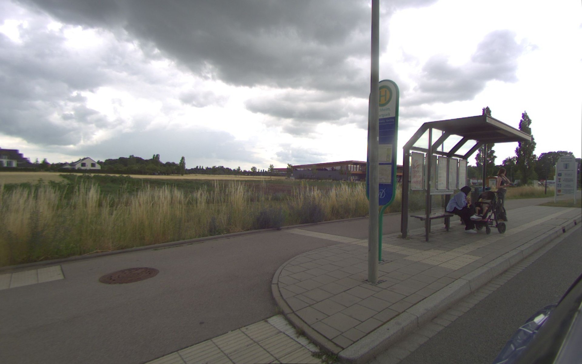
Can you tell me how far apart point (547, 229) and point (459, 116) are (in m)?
4.79

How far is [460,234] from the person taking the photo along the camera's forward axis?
739cm

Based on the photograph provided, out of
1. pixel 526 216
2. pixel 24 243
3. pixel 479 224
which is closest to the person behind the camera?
pixel 24 243

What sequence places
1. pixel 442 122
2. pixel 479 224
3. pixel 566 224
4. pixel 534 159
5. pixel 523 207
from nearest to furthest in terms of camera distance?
pixel 442 122 < pixel 479 224 < pixel 566 224 < pixel 523 207 < pixel 534 159

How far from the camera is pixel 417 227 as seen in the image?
861cm

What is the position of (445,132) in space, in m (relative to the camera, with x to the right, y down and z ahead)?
(3.96, -1.10, 7.52)

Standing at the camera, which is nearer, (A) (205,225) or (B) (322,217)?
(A) (205,225)

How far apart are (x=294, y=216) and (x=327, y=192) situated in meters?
2.01

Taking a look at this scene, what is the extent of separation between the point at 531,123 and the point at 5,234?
7914 cm

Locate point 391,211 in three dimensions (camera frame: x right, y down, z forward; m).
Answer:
(4.32, 1.31, 12.50)

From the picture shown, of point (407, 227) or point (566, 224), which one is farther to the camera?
point (566, 224)

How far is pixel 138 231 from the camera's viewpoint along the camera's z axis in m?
6.70

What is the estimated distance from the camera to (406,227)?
8528 millimetres

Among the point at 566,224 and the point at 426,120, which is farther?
the point at 566,224

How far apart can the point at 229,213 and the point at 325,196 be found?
3.68 meters

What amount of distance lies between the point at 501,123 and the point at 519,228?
3.65 meters

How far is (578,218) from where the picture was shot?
10832 millimetres

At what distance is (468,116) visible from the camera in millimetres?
6071

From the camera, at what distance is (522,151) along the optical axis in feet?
200

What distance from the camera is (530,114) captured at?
61.7 m

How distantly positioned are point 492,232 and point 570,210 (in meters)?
9.35

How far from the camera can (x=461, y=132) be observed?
7.98m

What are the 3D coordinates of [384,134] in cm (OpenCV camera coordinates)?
(162, -70, 501)
